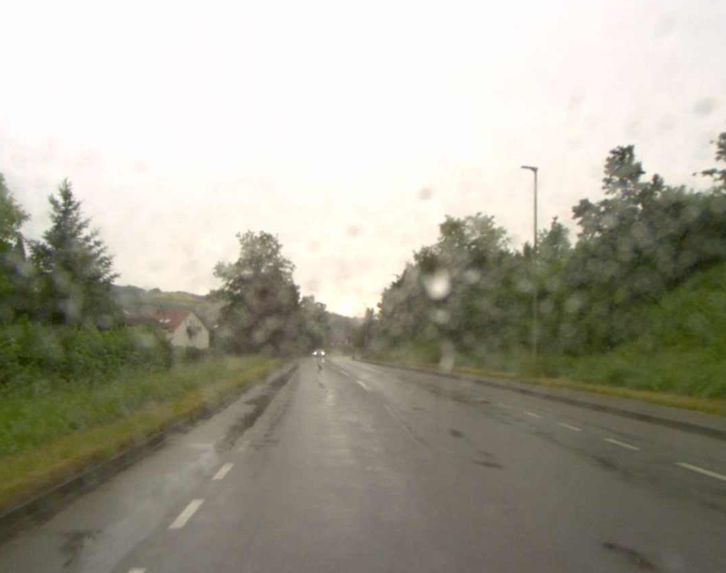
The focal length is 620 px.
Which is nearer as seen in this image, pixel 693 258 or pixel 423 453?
pixel 423 453

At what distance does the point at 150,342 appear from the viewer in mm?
24666

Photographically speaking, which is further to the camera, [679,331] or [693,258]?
[693,258]

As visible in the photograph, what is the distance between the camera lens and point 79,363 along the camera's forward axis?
57.2 ft

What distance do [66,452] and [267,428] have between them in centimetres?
487

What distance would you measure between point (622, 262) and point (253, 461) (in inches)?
750

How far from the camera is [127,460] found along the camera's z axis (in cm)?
842

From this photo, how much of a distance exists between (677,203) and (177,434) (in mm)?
20670

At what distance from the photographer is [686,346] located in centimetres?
1823

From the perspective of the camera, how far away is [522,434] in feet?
36.0

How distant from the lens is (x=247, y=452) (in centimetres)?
963

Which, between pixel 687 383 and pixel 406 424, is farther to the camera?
pixel 687 383

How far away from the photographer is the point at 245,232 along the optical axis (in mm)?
72686

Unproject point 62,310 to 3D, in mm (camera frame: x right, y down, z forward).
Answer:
(-8426, 712, 17027)

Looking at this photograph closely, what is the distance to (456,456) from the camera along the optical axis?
889cm

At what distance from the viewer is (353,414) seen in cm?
1432

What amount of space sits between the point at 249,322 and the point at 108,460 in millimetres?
55330

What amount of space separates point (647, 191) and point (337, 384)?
14496 millimetres

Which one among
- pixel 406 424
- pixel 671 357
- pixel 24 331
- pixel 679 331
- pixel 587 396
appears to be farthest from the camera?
pixel 679 331

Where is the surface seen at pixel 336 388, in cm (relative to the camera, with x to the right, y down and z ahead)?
(-104, 390, 2297)

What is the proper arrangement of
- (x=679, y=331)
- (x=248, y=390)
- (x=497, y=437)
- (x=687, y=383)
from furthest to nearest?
(x=248, y=390) → (x=679, y=331) → (x=687, y=383) → (x=497, y=437)

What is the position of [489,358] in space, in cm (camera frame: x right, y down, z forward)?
(646, 382, 3190)

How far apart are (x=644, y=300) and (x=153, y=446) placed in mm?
18981
